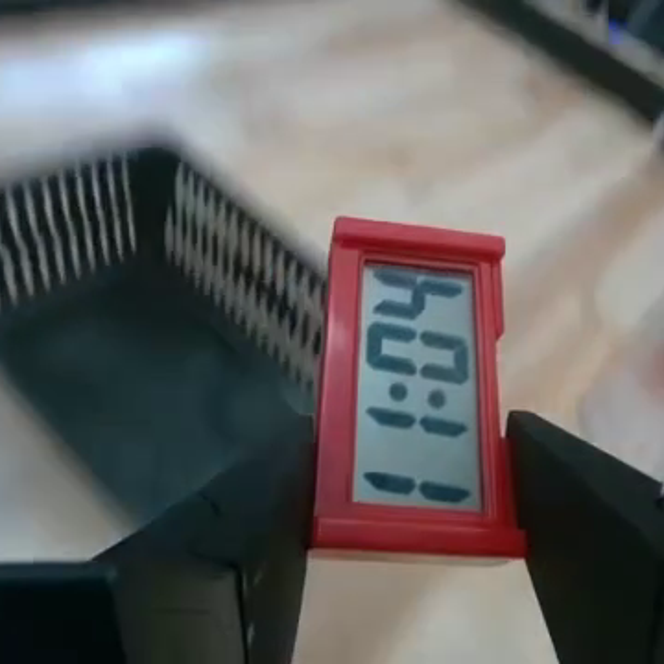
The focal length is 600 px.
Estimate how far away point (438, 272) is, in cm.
11.1
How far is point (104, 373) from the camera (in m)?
0.228
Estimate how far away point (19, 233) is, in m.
0.224
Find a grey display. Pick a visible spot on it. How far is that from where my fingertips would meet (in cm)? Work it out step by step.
Where the fingertips would meet: pixel (417, 442), depth ≈ 11.0 cm
Grey display: pixel (417, 386), depth ≈ 10.0 cm
Ahead = object depth − fingertip depth = 10.0 − 11.0 = -1.0 cm
Right of the fingertips ≈ -0.1 cm
Down from the fingertips ≈ -1.1 cm
Straight-line distance = √(ahead² + right² + down²) = √((-1.0)² + (-0.1)² + (-1.1)²) = 1.5 cm
